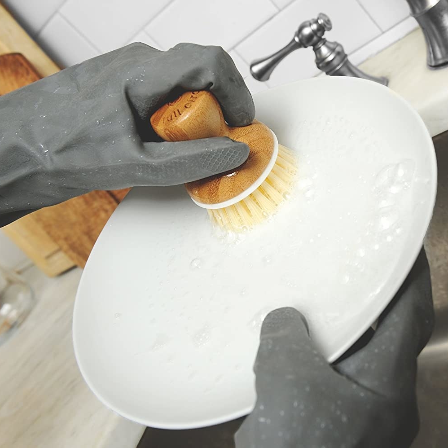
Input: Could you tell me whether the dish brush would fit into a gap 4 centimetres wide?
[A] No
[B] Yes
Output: A
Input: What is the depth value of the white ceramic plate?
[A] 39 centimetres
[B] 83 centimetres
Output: A
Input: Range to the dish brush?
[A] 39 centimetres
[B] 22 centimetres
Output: A
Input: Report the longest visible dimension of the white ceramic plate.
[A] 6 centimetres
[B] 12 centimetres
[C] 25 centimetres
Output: C
